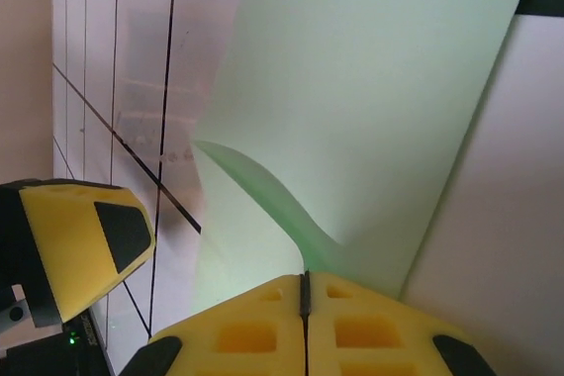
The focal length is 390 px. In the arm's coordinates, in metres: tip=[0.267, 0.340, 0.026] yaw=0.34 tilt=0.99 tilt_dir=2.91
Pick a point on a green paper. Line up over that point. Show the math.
Green paper: at (373, 18)
Where the gripper would land: (346, 283)
Error right in the image ≈ 0.013 m
Error up in the image ≈ 0.066 m
Image right, in the arm's axes = (cos(yaw), sin(yaw)) = (cos(0.34), sin(0.34)) = (0.943, 0.333)
Image up, in the arm's axes = (-sin(yaw), cos(yaw)) = (-0.333, 0.943)
Move = error right × image right + error up × image up = 0.013 × (0.943, 0.333) + 0.066 × (-0.333, 0.943) = (-0.010, 0.067) m
Goal = tip + move = (0.267, 0.340) + (-0.010, 0.067) = (0.257, 0.407) m
Length of the move = √((-0.010)² + 0.067²) = 0.068 m
Lined up already (within 0.02 m)? 0.068 ≥ 0.02, so no
